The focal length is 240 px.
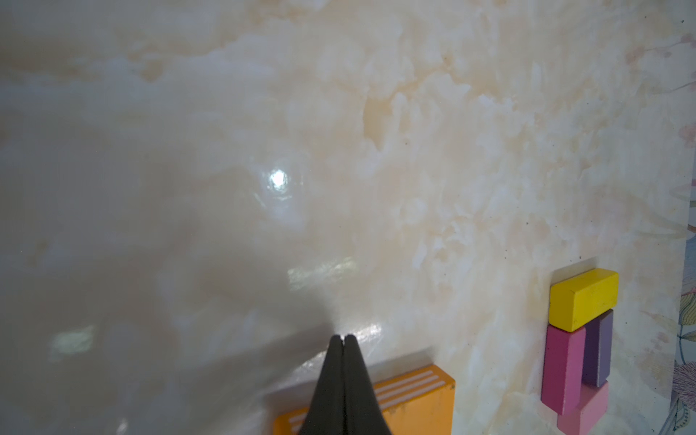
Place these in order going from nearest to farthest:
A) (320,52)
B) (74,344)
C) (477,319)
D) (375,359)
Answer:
1. (74,344)
2. (320,52)
3. (375,359)
4. (477,319)

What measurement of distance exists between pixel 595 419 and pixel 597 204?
178 millimetres

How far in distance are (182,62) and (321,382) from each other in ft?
0.32

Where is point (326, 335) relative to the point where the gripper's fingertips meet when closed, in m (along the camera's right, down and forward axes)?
(-0.007, -0.003, 0.004)

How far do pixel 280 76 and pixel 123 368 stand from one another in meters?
0.10

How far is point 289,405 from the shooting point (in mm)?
94

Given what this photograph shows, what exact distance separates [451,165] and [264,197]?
0.10 m

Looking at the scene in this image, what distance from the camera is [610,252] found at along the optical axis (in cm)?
24.7

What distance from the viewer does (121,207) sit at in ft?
0.22

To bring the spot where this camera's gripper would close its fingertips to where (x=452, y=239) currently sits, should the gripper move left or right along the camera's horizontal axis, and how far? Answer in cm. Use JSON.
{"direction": "right", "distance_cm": 5.9}

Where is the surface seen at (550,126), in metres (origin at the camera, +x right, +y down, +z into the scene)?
(0.147, -0.057, 0.174)

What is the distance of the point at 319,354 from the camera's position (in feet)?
0.32

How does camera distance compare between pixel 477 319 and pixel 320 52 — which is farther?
pixel 477 319

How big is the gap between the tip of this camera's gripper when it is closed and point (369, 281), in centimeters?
2.8

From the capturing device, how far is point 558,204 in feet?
0.61

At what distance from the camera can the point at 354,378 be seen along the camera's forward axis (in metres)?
0.07

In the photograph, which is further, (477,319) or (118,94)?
(477,319)

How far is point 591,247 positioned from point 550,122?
12.9 cm

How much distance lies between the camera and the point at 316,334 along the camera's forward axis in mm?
97

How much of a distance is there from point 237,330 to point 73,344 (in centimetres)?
4.0

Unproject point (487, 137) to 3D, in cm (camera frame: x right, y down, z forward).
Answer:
(8.2, -4.0, 14.0)

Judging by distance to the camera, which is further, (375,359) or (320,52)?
(375,359)

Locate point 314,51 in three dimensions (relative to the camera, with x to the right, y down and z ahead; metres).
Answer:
(-0.011, -0.055, 0.089)

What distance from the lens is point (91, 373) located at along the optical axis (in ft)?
0.22

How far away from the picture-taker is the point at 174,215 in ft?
0.24

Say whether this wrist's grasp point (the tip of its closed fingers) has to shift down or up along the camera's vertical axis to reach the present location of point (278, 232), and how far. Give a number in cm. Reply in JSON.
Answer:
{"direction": "up", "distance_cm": 4.4}

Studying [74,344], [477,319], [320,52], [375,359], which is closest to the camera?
[74,344]
